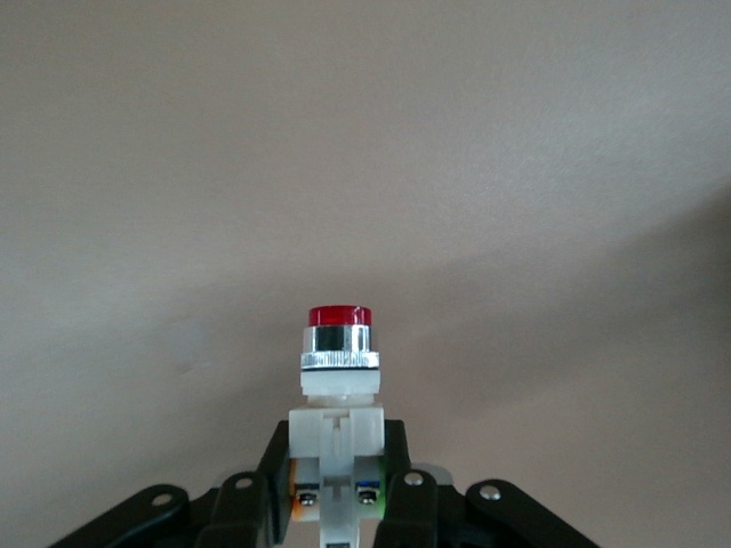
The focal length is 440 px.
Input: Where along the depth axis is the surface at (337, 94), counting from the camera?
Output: around 23 cm
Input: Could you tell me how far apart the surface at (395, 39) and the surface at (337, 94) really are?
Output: around 4 cm
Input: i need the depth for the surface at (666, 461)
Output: around 25 cm
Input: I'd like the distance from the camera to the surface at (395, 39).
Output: around 23 cm
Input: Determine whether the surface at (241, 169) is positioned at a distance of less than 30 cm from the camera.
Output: yep
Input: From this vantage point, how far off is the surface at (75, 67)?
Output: around 24 cm
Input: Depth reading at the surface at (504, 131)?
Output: around 23 cm
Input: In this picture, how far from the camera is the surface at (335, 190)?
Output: around 24 cm
